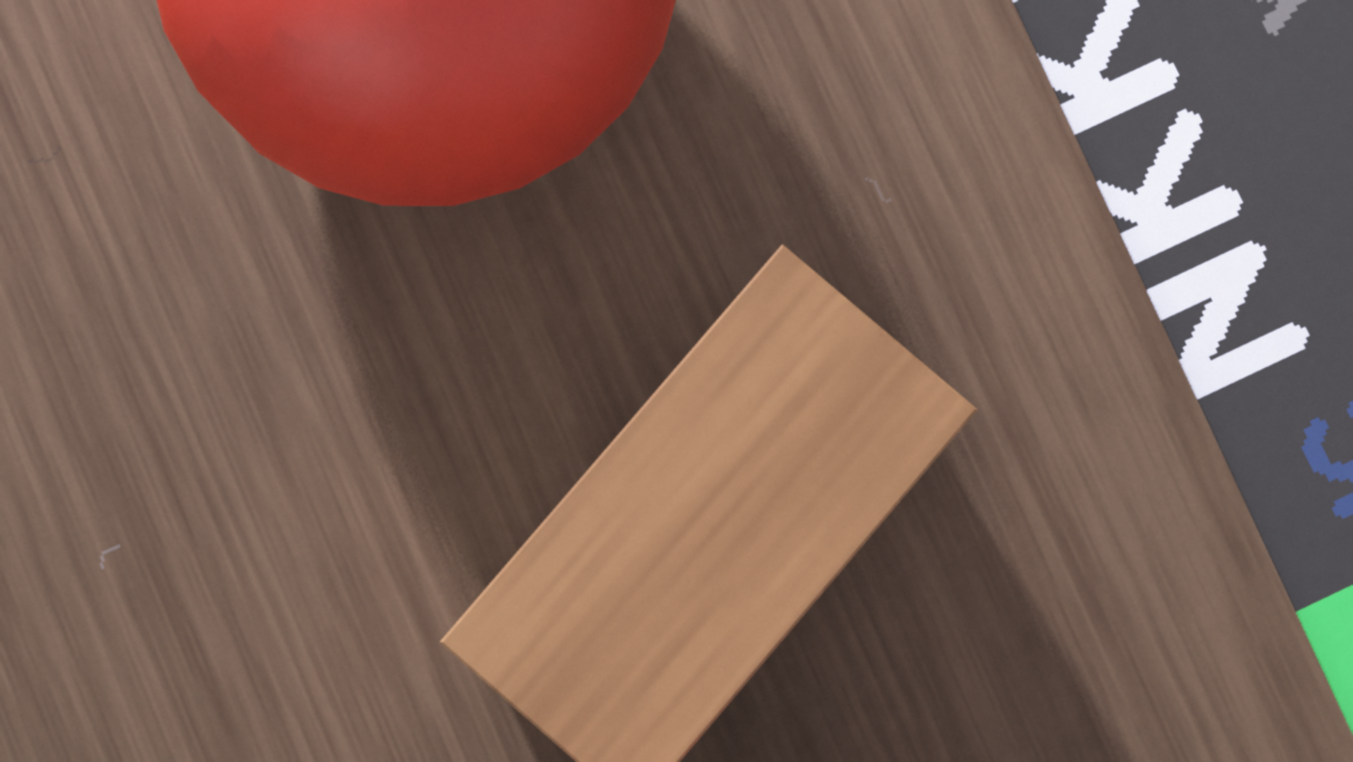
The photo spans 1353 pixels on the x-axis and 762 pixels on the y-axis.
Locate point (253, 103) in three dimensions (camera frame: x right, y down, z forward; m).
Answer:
(-0.050, -0.033, 0.251)

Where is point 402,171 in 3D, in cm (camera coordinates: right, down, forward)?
(-3.3, -2.5, 25.4)

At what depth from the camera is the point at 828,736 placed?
28.8cm

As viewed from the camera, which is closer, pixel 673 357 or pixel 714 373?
pixel 714 373

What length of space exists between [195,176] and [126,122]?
0.041 feet

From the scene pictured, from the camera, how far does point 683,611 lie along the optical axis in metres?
0.246

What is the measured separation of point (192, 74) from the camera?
259 millimetres

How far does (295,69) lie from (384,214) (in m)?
0.053

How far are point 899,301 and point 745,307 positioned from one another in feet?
0.166

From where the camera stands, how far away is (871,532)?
0.246 m

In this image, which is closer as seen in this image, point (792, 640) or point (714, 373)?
point (714, 373)

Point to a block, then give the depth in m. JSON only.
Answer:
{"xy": [709, 523], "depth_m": 0.247}

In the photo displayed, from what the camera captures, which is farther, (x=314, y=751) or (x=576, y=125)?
(x=314, y=751)

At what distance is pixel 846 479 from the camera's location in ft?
0.810

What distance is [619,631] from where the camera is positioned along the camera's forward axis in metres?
0.245

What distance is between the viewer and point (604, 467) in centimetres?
24.7

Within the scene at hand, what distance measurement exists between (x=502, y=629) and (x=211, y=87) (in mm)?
74

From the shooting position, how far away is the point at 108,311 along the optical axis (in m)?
0.294
